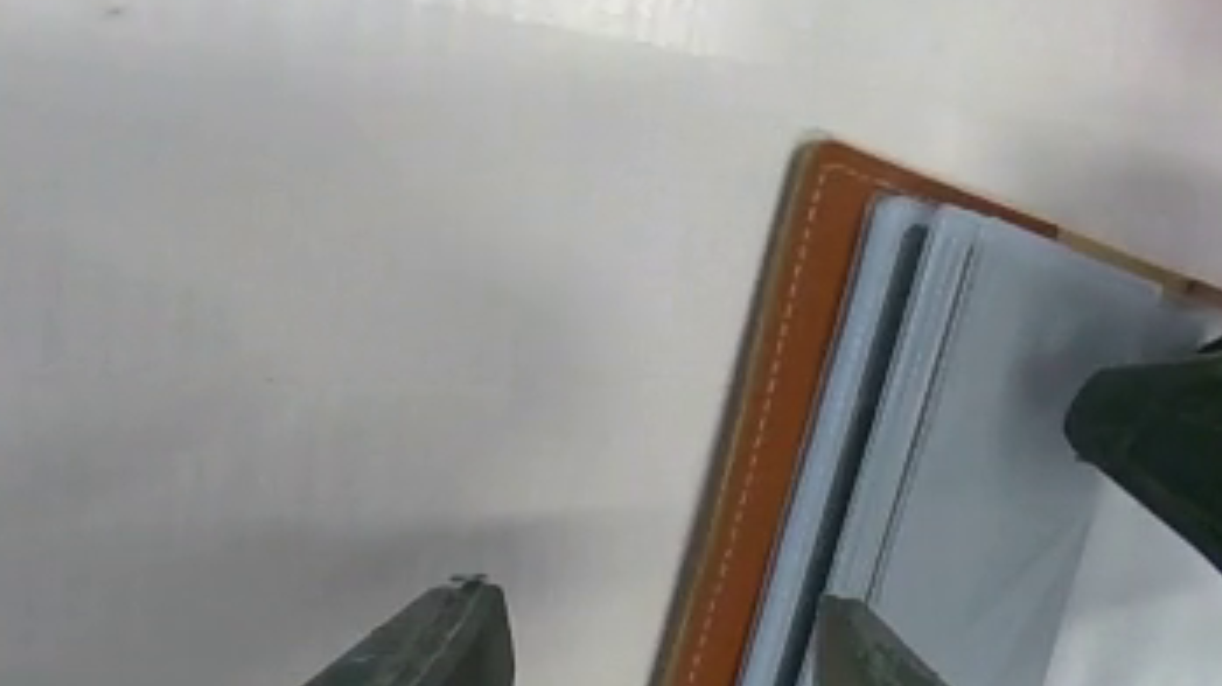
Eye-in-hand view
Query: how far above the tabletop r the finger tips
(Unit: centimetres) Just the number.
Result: 5.0
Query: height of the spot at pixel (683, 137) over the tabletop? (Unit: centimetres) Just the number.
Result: 0.0
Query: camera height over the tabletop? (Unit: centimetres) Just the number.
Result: 16.6
